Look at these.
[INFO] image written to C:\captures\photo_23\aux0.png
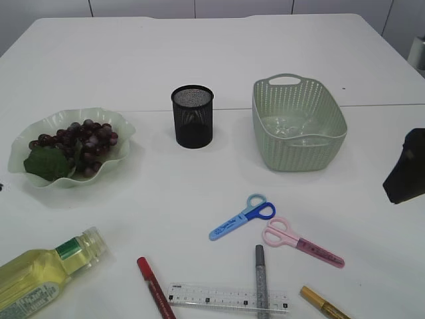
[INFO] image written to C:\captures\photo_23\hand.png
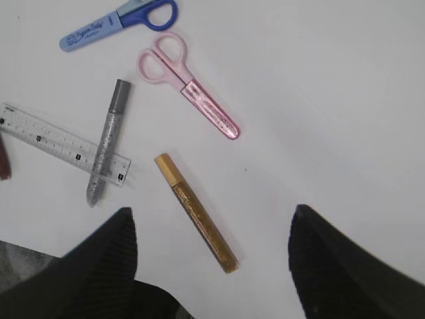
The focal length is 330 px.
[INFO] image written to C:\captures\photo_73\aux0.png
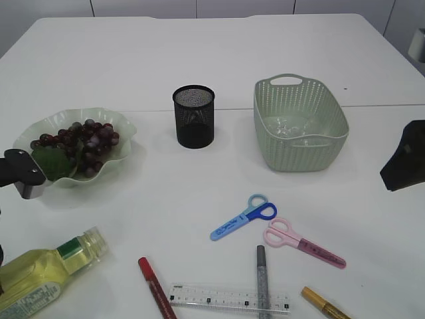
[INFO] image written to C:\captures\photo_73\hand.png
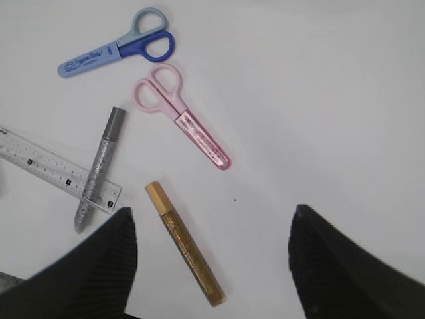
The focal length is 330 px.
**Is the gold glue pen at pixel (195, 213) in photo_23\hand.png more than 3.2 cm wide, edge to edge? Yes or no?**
No.

